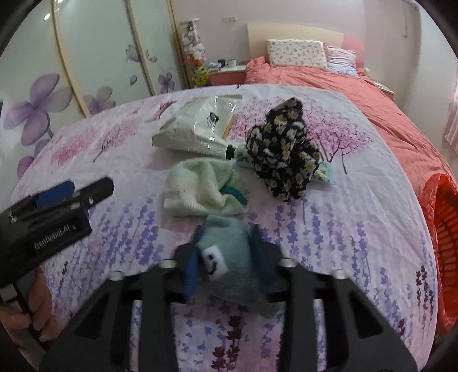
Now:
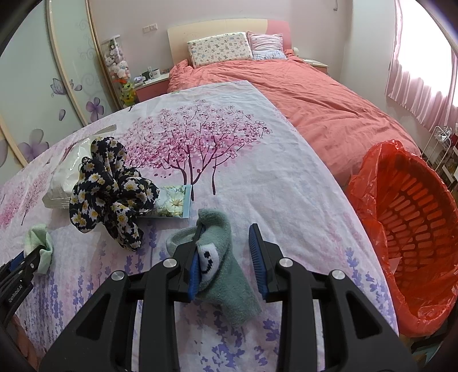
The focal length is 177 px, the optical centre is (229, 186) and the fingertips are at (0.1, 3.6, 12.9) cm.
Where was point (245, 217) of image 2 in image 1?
[368, 194]
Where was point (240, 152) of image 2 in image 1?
[357, 150]
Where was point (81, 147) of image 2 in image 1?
[206, 103]
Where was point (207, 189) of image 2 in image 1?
[340, 169]
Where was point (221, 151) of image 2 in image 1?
[343, 145]
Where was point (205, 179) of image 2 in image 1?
[337, 161]
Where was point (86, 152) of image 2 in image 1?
[211, 107]
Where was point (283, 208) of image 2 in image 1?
[388, 195]
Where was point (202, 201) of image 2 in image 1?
[338, 176]
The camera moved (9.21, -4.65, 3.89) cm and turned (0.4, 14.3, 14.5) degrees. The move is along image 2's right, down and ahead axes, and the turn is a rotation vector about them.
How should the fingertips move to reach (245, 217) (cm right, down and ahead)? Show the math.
In image 1: (368, 194)
Lens distortion: too large to triangulate
Estimated depth ≈ 13.7 cm
Right of the camera = (x - centre x) · depth / focal length = (245 - 229) · 13.7 / 177 = 1.2 cm
Down from the camera = (y - centre y) · depth / focal length = (217 - 186) · 13.7 / 177 = 2.4 cm
From the fingertips = (right, down, depth) - fingertips = (1.2, 2.4, 13.7) - (0.1, 3.6, 12.9) = (1.1, -1.2, 0.8) cm
Between the fingers? maybe
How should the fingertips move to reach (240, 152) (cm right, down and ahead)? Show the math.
In image 1: (357, 150)
Lens distortion: too large to triangulate
Estimated depth ≈ 18.6 cm
Right of the camera = (x - centre x) · depth / focal length = (240 - 229) · 18.6 / 177 = 1.2 cm
Down from the camera = (y - centre y) · depth / focal length = (152 - 186) · 18.6 / 177 = -3.6 cm
From the fingertips = (right, down, depth) - fingertips = (1.2, -3.6, 18.6) - (0.1, 3.6, 12.9) = (1.1, -7.2, 5.7) cm
Between the fingers? no
